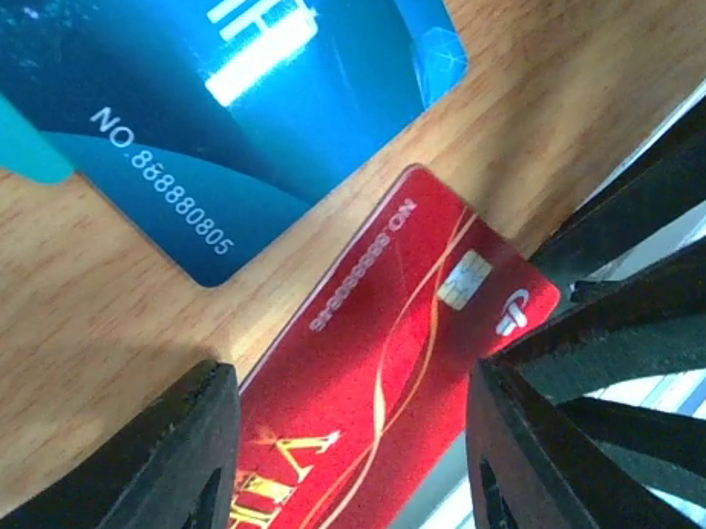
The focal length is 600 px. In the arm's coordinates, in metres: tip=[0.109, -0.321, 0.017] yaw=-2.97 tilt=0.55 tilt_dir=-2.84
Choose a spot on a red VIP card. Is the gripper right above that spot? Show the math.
Red VIP card: at (354, 400)
Where the gripper would land: (321, 359)
Offset right in the image ≈ 0.006 m
Offset up in the image ≈ -0.011 m
Image right, in the arm's axes = (cos(yaw), sin(yaw)) = (cos(-2.97), sin(-2.97)) = (-0.985, -0.171)
Image up, in the arm's axes = (-sin(yaw), cos(yaw)) = (0.171, -0.985)
Move = offset right × image right + offset up × image up = 0.006 × (-0.985, -0.171) + (-0.011) × (0.171, -0.985) = (-0.008, 0.010) m
Target = tip + move = (0.109, -0.321) + (-0.008, 0.010) = (0.101, -0.311) m
Length of the move = √((-0.008)² + 0.010²) = 0.013 m
Lined up (within 0.02 m)? 0.013 < 0.02, so yes
